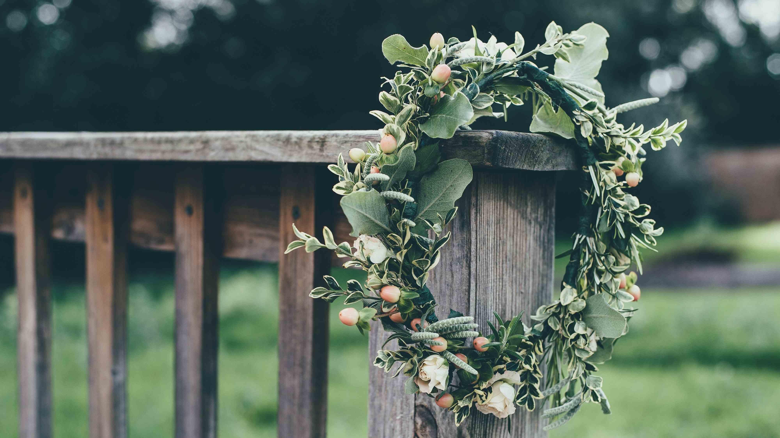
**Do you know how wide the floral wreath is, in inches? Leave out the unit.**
9.8

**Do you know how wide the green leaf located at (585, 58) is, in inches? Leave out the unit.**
1.2

